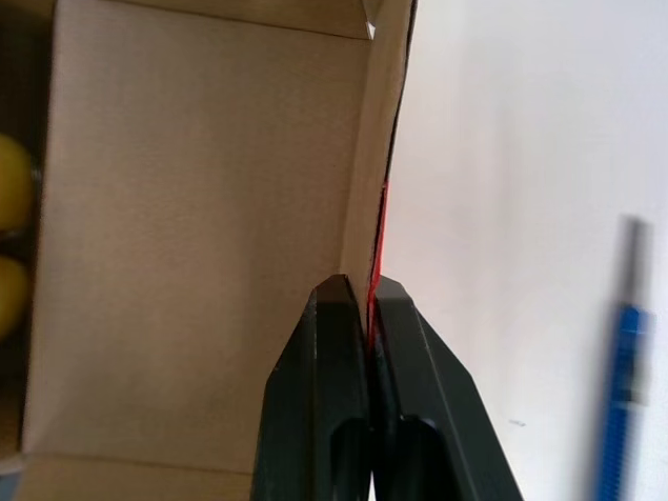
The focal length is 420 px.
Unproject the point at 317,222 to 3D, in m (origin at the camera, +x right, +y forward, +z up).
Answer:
(-0.005, 0.125, 0.009)

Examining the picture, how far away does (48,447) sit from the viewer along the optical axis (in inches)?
4.86

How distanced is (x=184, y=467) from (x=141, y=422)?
0.019 meters

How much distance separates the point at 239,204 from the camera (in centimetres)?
12.3

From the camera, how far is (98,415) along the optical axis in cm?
12.3

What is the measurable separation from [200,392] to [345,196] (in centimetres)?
7.2

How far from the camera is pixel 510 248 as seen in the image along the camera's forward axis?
0.192 m

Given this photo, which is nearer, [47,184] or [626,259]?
[47,184]

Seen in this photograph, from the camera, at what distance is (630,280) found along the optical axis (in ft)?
0.647

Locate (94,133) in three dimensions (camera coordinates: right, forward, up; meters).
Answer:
(-0.071, 0.120, 0.035)

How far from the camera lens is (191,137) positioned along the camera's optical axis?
12.2 centimetres

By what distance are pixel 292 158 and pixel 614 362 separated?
18.1 cm

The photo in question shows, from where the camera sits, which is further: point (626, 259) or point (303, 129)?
point (626, 259)

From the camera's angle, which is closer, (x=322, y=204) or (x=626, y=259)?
(x=322, y=204)

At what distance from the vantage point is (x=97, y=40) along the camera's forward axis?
0.390ft

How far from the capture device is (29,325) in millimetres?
125

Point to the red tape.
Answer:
[381, 244]
